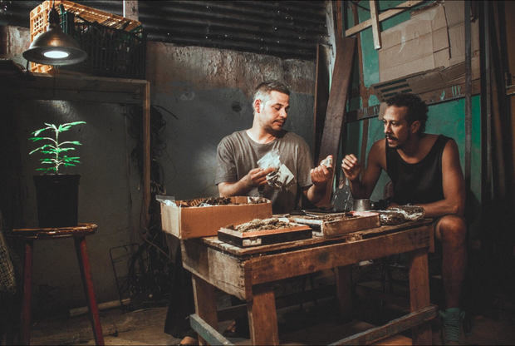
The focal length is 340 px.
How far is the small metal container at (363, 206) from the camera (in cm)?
218.4
